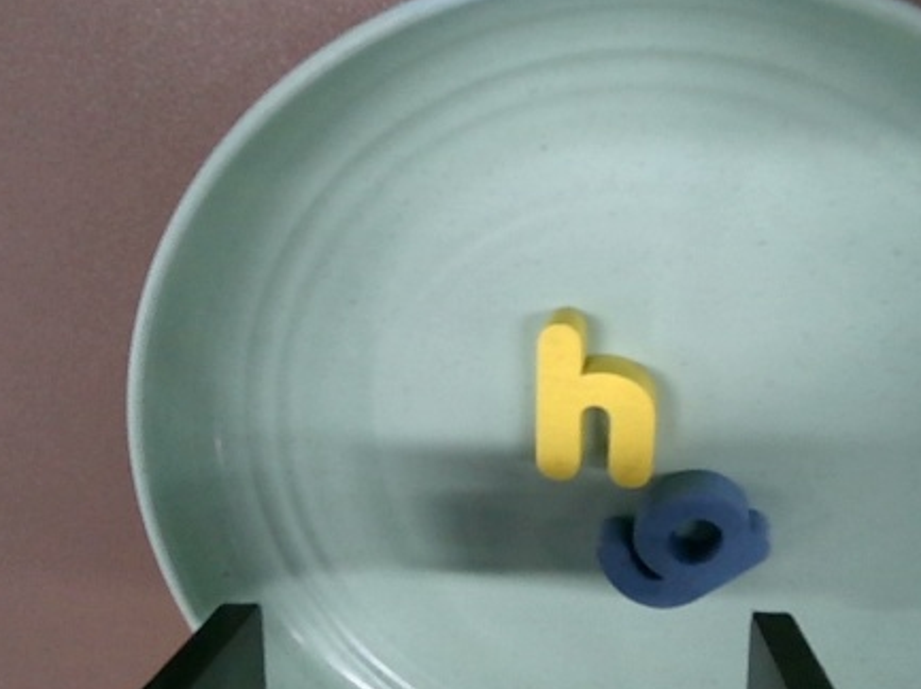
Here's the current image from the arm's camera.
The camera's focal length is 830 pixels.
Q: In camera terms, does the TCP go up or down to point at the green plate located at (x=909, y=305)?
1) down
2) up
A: 2)
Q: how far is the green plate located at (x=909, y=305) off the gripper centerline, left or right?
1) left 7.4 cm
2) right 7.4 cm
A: 2)
